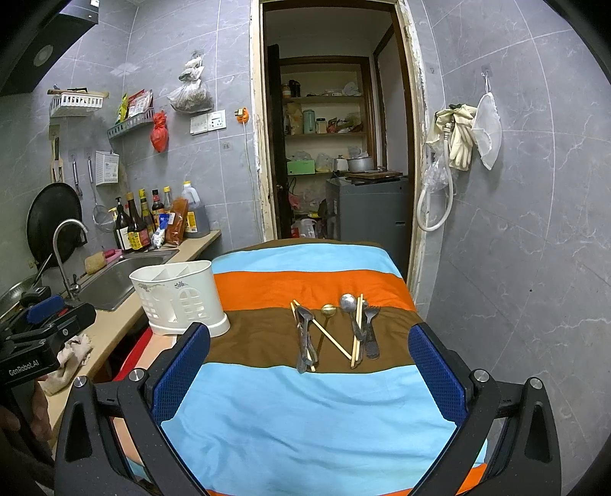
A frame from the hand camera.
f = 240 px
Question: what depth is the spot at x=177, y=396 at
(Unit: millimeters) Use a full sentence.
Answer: The spot at x=177, y=396 appears at a camera distance of 69 mm.

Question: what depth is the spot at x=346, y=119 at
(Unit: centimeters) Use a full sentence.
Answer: The spot at x=346, y=119 sits 197.4 cm from the camera.

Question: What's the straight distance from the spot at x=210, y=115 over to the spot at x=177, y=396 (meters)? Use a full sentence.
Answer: The distance of the spot at x=210, y=115 from the spot at x=177, y=396 is about 1.070 m.

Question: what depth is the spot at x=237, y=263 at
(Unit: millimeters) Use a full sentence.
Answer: In this image, the depth of the spot at x=237, y=263 is roughly 654 mm.

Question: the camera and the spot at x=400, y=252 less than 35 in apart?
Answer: no

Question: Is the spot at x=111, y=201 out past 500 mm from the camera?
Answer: yes

